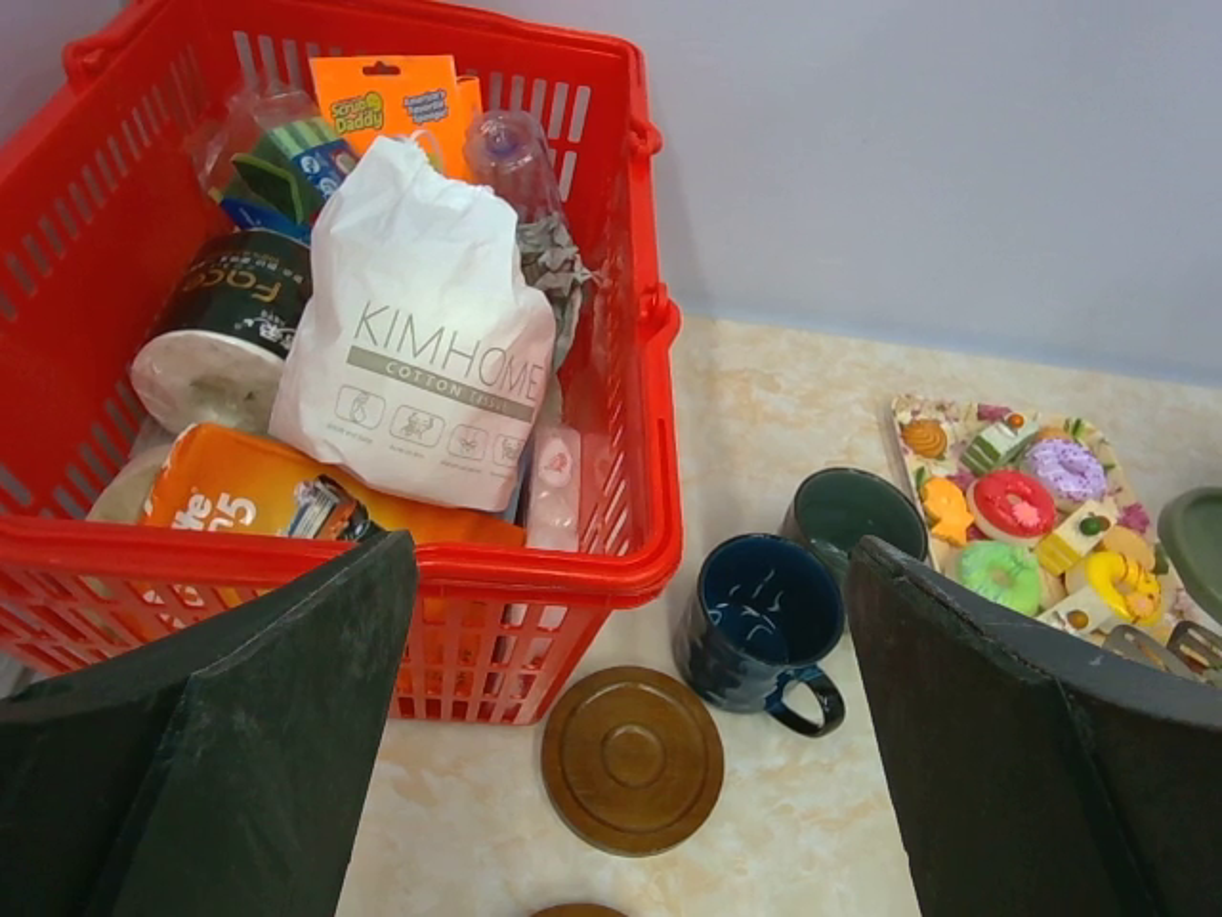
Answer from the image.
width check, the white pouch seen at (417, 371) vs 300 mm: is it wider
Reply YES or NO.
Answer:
NO
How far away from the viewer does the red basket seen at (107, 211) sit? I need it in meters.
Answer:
0.411 m, roughly.
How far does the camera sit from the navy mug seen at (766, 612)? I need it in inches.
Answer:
I'd estimate 19.8 in.
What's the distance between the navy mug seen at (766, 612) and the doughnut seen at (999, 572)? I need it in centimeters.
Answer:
Somewhere around 18.5 cm.
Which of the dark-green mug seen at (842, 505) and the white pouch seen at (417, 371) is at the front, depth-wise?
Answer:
Closer: the white pouch
